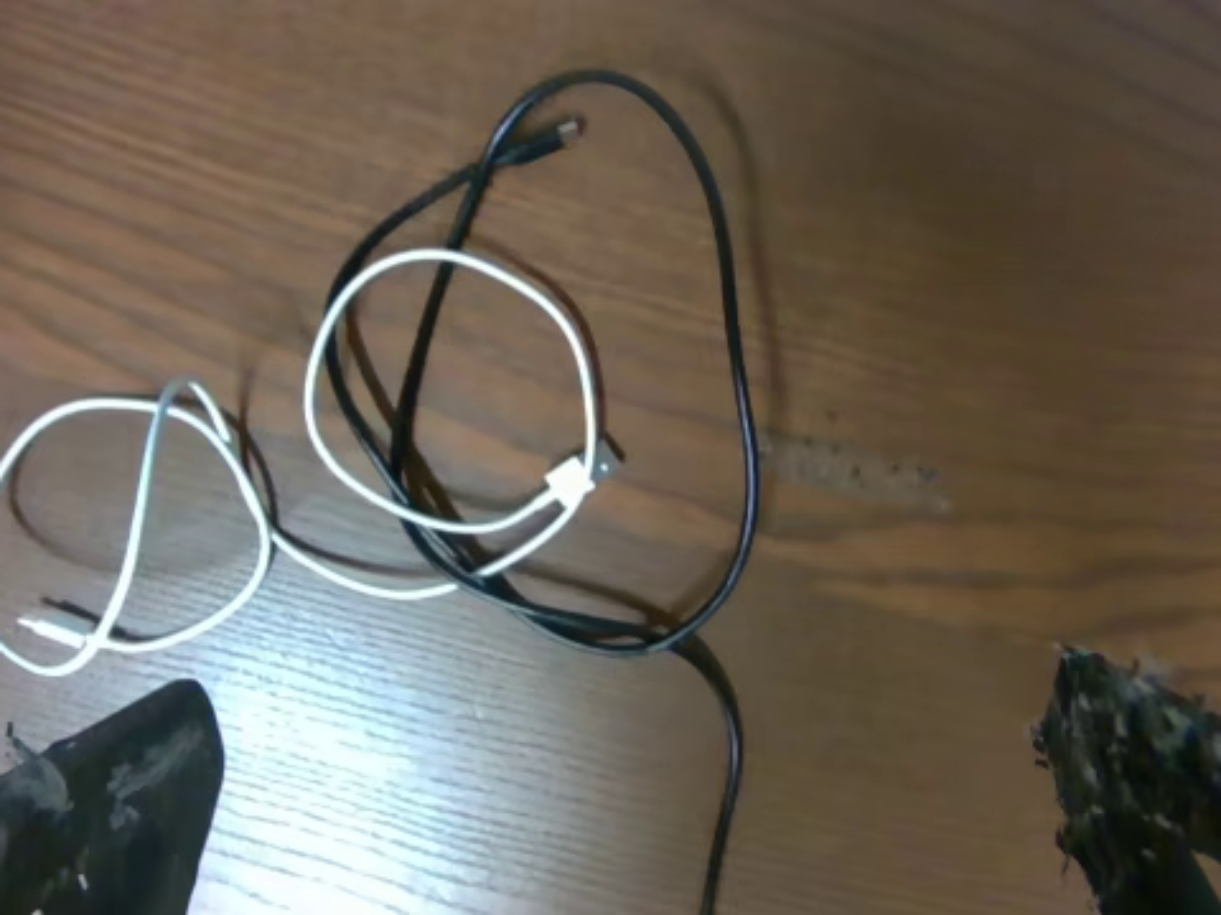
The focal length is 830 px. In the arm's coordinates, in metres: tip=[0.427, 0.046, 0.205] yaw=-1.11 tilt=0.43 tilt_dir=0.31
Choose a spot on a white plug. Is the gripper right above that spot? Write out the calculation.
White plug: pixel (573, 476)
Where the gripper would land: (572, 546)
Gap right in the picture ≈ 0.001 m
Gap up in the picture ≈ 0.026 m
Picture right, in the arm's axes = (cos(yaw), sin(yaw)) = (cos(-1.11), sin(-1.11)) = (0.445, -0.896)
Picture up, in the arm's axes = (-sin(yaw), cos(yaw)) = (0.896, 0.445)
Move = gap right × picture right + gap up × picture up = 0.001 × (0.445, -0.896) + 0.026 × (0.896, 0.445) = (0.024, 0.011) m
Target = tip + move = (0.427, 0.046) + (0.024, 0.011) = (0.451, 0.057) m
Distance to move = √(0.024² + 0.011²) = 0.026 m
Lined up (within 0.02 m)? 0.026 ≥ 0.02, so no
